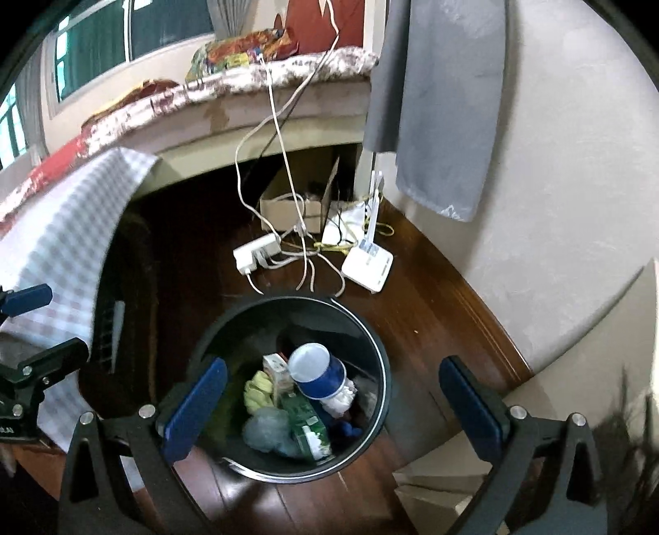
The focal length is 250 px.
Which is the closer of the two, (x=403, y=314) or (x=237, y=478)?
(x=237, y=478)

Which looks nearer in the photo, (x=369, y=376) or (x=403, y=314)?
(x=369, y=376)

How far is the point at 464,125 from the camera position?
253mm

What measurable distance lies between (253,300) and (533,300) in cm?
51.7

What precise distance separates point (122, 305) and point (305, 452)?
582mm

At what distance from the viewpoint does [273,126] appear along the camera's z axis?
0.559 metres

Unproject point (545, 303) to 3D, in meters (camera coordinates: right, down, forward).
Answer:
(0.416, 0.038, 0.362)

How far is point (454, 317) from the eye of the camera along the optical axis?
0.595 metres

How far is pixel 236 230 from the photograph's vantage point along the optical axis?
2.668ft

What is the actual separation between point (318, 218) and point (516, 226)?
0.552m

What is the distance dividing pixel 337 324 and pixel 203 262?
1.848 feet

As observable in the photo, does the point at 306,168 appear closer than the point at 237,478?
No

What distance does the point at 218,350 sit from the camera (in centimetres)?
31.5

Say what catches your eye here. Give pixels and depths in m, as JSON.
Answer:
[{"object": "crumpled yellow wrapper", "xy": [258, 390], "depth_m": 0.387}, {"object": "small beige drink carton", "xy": [276, 366], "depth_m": 0.391}, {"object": "dark wooden floor", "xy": [416, 329], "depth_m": 0.580}, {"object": "round black plastic trash bin", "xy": [372, 337], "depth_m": 0.297}]

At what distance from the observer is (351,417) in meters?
0.404

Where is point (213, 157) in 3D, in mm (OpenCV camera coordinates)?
(-318, -335, 557)

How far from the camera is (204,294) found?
639mm

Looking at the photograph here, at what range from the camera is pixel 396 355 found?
21.21 inches
